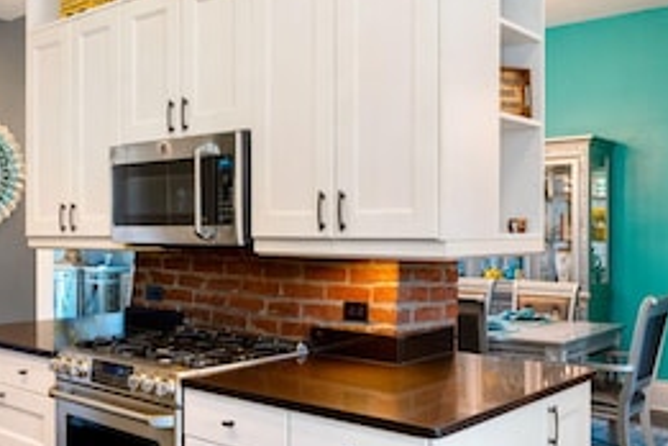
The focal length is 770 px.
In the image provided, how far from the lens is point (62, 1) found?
364 cm

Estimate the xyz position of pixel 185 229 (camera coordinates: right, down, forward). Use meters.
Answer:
(-0.59, 0.03, 2.98)

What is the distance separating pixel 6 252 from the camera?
16.7 ft

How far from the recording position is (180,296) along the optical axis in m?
3.63

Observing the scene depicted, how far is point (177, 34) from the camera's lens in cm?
305

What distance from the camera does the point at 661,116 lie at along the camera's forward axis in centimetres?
623

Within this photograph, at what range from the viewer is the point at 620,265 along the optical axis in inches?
253

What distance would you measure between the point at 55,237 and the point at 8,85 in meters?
1.99

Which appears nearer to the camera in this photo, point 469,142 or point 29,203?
point 469,142

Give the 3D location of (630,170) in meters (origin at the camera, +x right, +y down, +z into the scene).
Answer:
(2.31, -0.41, 6.39)

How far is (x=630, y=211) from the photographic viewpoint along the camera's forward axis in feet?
21.0

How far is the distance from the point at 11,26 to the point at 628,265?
4.99 metres

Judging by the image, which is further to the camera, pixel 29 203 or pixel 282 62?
pixel 29 203

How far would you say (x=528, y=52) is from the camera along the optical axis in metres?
2.99

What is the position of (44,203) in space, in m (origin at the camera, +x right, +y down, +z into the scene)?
(-1.42, -0.09, 3.65)

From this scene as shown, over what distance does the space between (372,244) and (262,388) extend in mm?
590

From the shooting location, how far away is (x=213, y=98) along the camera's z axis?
2.93 metres

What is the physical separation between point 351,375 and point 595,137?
4447 mm

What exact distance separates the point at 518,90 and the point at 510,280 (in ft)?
11.5

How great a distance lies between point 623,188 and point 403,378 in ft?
14.7

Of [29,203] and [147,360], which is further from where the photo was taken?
[29,203]
